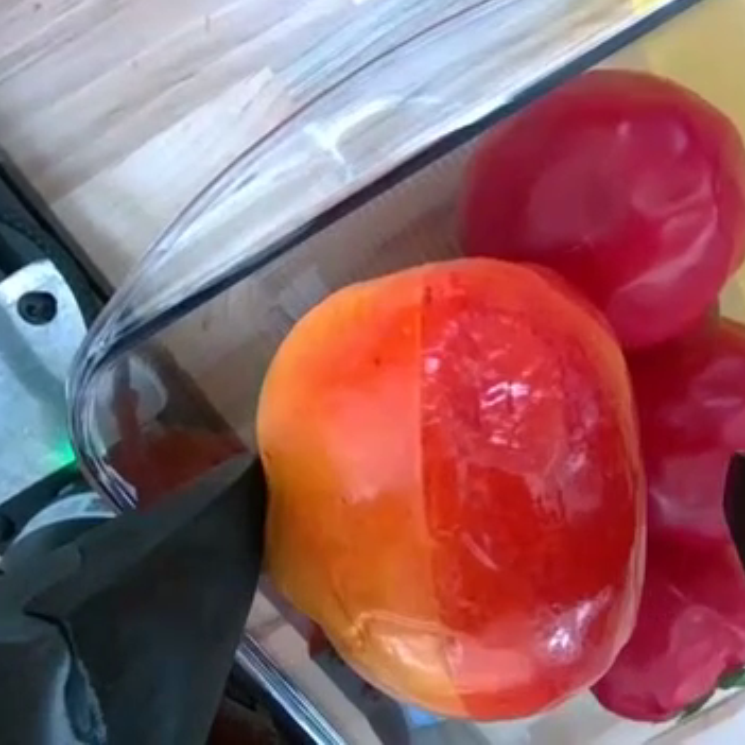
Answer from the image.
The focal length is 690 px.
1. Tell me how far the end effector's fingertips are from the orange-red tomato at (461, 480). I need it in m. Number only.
0.022
